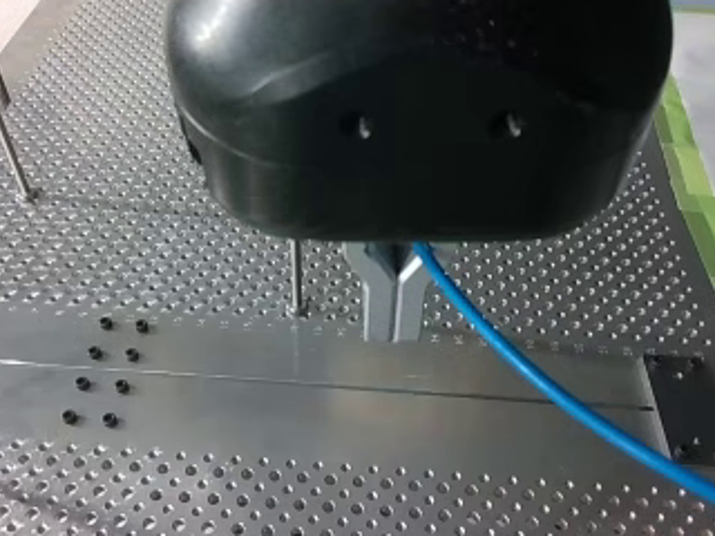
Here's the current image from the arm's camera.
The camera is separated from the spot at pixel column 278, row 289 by 24 inches.
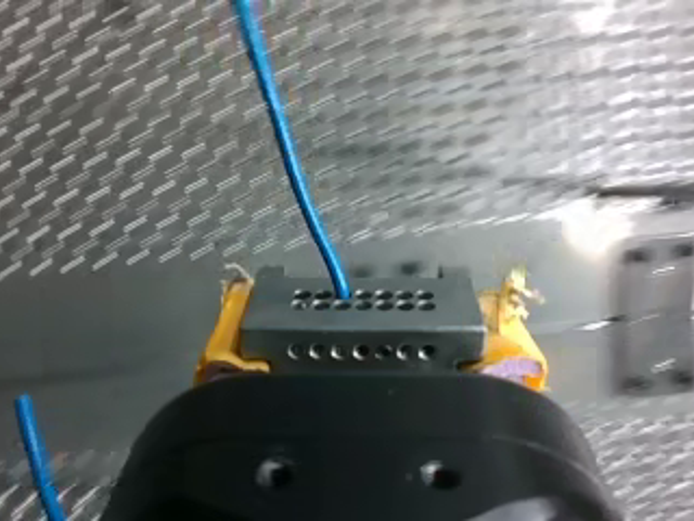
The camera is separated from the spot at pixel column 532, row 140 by 16 inches.
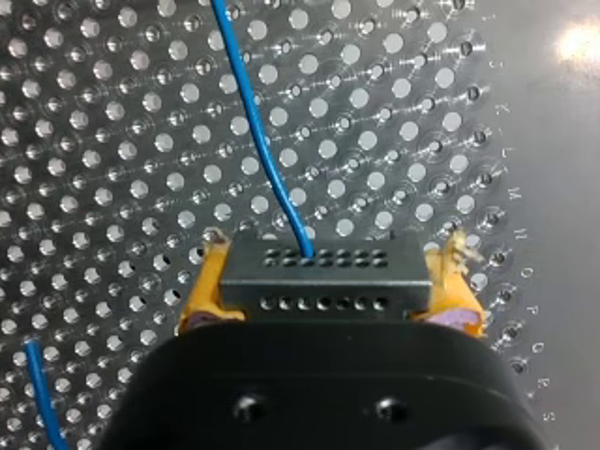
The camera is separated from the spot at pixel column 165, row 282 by 12 inches.
